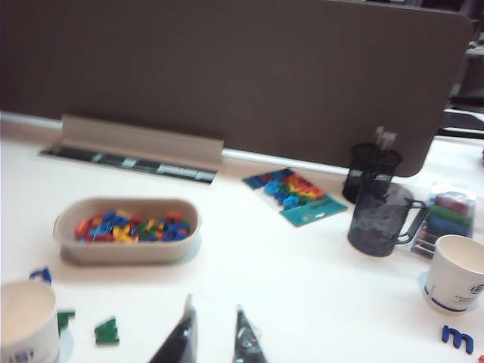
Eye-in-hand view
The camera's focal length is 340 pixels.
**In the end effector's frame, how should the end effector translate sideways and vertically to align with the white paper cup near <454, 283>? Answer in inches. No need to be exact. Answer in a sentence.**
You'd move 10 inches to the right and 10 inches down.

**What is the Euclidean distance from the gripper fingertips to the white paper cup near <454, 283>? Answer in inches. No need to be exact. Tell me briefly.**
About 17 inches straight-line.

